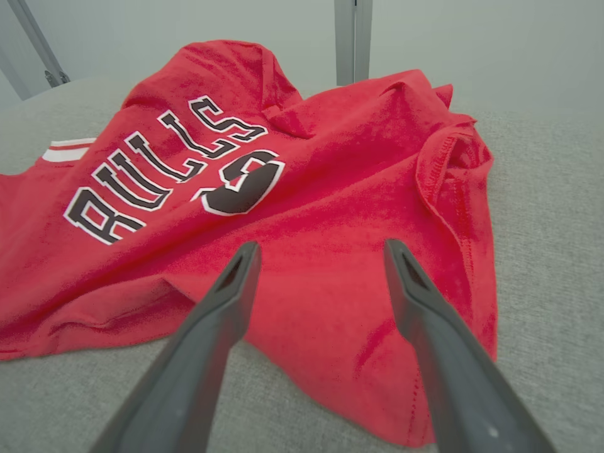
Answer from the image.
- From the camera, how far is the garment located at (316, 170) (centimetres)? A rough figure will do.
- The camera is 20 centimetres from the garment located at (316, 170).
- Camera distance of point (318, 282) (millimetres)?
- About 165 millimetres.
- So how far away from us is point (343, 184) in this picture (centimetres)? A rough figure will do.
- Close to 21 centimetres.
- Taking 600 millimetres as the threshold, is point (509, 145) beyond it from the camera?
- no
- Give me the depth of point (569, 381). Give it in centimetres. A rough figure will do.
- It's 12 centimetres away.
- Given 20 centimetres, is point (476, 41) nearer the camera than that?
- no
